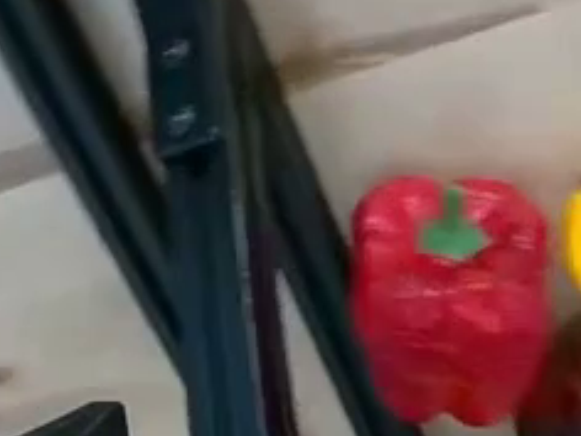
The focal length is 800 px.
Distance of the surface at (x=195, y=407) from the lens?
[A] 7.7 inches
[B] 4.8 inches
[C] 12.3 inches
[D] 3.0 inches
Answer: A
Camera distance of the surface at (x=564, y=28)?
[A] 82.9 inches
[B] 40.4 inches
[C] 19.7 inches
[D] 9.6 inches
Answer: D
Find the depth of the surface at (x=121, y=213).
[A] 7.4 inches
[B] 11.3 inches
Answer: B
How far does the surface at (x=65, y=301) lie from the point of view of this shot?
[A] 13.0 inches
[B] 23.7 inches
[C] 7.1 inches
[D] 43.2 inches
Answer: A
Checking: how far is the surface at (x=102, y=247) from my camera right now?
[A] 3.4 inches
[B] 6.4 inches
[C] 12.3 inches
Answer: C
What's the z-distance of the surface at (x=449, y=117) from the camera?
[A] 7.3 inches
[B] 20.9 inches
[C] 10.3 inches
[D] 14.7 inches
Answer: C
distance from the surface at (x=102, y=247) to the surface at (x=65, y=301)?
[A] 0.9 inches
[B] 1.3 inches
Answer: B
